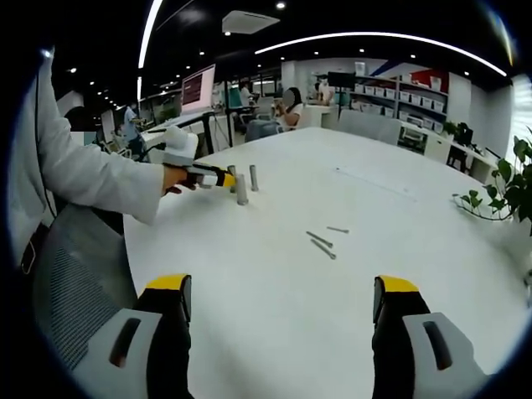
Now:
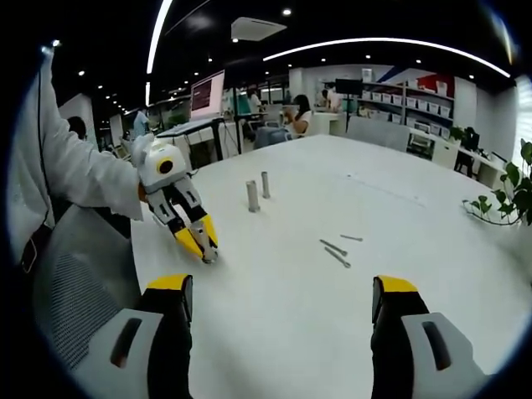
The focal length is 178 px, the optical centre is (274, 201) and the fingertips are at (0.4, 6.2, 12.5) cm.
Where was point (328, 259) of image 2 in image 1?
[314, 251]
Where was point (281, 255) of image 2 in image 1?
[268, 247]
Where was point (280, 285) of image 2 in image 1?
[267, 277]
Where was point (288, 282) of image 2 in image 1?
[275, 273]
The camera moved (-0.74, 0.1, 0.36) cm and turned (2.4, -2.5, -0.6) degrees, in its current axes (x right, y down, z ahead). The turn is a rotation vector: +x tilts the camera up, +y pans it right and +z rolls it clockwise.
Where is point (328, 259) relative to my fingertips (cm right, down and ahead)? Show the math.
Same point in image 1: (314, 251)
Lens distortion: small
With the camera's turn undone = (314, 251) rotated by (-2.4, 2.5, 0.6) degrees = (322, 260)
Shift in x = 322 − 328 = -6 px, too small to triangulate
Depth by eye ≈ 25.1 cm
Right of the camera ≈ 8.1 cm
Down from the camera ≈ 8.9 cm
Offset = (right, down, depth) − fingertips = (8.1, 8.9, 25.1) − (0.4, 6.2, 12.5) = (7.7, 2.7, 12.6) cm
Between the fingers? no
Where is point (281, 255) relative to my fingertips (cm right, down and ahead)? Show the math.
Same point in image 1: (268, 247)
Lens distortion: small
With the camera's turn undone = (268, 247) rotated by (-2.4, 2.5, 0.6) degrees = (275, 255)
Shift in x = 275 − 281 = -6 px, too small to triangulate
Depth by eye ≈ 26.8 cm
Right of the camera ≈ 1.0 cm
Down from the camera ≈ 8.4 cm
Offset = (right, down, depth) − fingertips = (1.0, 8.4, 26.8) − (0.4, 6.2, 12.5) = (0.6, 2.2, 14.3) cm
Between the fingers? no
